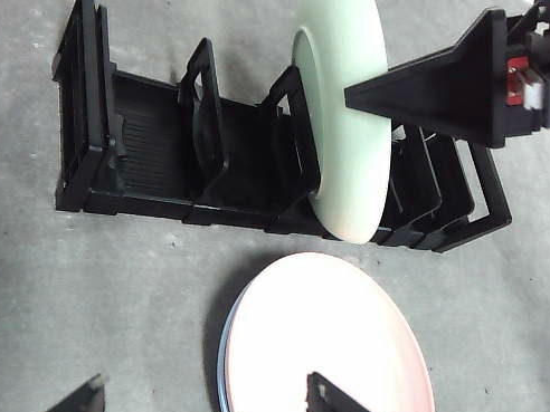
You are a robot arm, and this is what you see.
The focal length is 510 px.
### Depth to the green plate at (341,122), please. Measure in millimetres. A rough figure will do. Leave out the unit.
307

### In the direction the fingers point, how far is the rack at (143,156) ahead of the jaws? Measure in millimetres. A rough figure will do. Leave out the unit.
290

### The green plate at (341,122) on the left side of the tool? Yes or no?
No

### Gripper aimed at the rack at (143,156), within 30 mm? Yes or no?
No

### Give the vertical distance between the gripper's pointing direction and the green plate at (341,122) in the hand-mounted camera view. Measure in millimetres. A rough figure will do.
46 up

